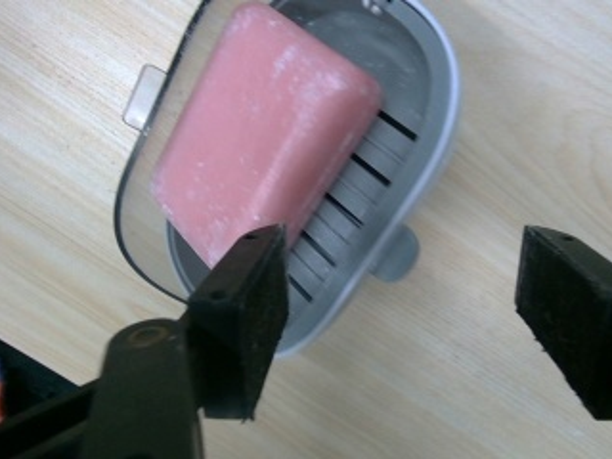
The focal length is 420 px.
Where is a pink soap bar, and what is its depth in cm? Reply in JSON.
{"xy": [284, 106], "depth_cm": 14.3}
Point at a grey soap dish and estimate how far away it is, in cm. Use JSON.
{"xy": [385, 33], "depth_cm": 15.7}
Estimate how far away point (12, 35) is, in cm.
18.0
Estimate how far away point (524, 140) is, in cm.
17.2
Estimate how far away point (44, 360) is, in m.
0.226
